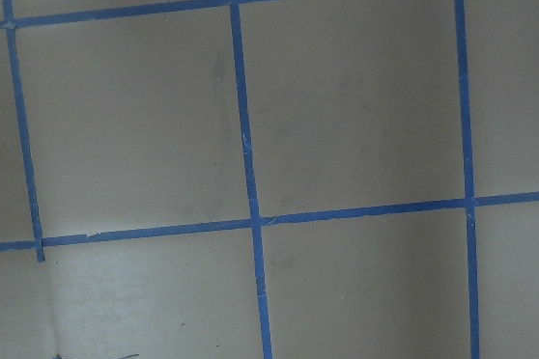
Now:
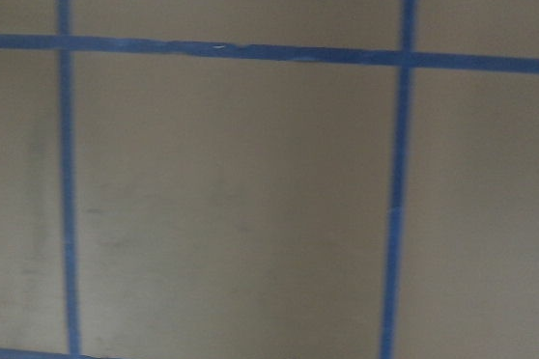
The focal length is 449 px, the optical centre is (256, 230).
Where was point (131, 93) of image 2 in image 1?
[280, 26]
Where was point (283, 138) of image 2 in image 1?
[384, 40]
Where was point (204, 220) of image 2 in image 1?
[338, 104]
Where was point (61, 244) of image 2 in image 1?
[241, 138]
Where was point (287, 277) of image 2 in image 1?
[399, 134]
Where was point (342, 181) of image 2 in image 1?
[427, 63]
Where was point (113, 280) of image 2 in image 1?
[280, 158]
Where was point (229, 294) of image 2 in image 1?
[361, 154]
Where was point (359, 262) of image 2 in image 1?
[446, 115]
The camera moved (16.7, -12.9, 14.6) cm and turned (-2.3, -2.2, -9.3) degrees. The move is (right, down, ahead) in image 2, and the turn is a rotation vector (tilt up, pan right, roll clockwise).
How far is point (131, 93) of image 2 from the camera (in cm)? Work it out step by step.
In image 1: (280, 26)
Lens distortion: small
Without the rotation = (280, 26) rotated by (2.3, 2.2, 9.3) degrees = (333, 11)
Parallax in x = 333 - 131 = 202 px
Pixels from centre = 333 - 256 = 77 px
Depth = (focal length * move right - pixels from centre * move ahead) / parallax = (449 * 16.7 - 77 * 14.6) / 202 = (7498.3 - 1124.2) / 202 = 6374.1 / 202 = 31.6 cm
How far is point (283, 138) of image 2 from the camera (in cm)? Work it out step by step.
In image 1: (384, 40)
Lens distortion: small
Without the rotation = (384, 40) rotated by (2.3, 2.2, 9.3) degrees = (437, 41)
Parallax in x = 437 - 283 = 154 px
Pixels from centre = 437 - 256 = 181 px
Depth = (focal length * move right - pixels from centre * move ahead) / parallax = (449 * 16.7 - 181 * 14.6) / 154 = (7498.3 - 2642.6) / 154 = 4855.7 / 154 = 31.5 cm
